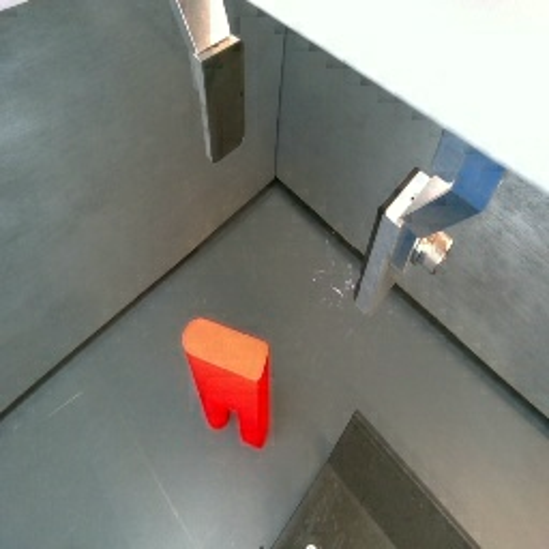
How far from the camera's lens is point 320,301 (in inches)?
13.31

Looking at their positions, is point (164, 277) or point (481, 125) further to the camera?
point (164, 277)

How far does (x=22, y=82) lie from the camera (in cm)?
27.7

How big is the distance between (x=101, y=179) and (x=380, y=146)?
0.275 metres

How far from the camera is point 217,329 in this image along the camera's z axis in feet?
0.681

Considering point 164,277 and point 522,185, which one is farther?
point 164,277

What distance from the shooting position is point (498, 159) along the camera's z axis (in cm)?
6.6

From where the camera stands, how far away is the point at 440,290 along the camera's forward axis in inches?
12.37

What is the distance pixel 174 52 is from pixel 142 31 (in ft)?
0.106

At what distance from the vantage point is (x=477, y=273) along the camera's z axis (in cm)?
29.9

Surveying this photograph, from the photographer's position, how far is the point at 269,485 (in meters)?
0.259

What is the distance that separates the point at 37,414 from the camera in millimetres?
284

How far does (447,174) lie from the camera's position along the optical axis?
95 millimetres

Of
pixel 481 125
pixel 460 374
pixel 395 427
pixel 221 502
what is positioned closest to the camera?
pixel 481 125

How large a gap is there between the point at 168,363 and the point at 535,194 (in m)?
0.336

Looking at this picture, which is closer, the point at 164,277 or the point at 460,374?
the point at 460,374

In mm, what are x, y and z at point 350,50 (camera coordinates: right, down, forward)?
(20, -41, 80)

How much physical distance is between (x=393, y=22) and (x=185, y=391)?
0.887 ft

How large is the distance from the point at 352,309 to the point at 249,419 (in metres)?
0.148

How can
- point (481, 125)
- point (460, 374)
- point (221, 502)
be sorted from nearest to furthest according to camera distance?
1. point (481, 125)
2. point (221, 502)
3. point (460, 374)

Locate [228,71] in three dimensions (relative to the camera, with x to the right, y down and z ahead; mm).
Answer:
(-18, -68, 148)

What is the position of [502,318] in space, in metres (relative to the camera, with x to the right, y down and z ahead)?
(0.204, 0.027, 0.289)

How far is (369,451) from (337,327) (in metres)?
0.101
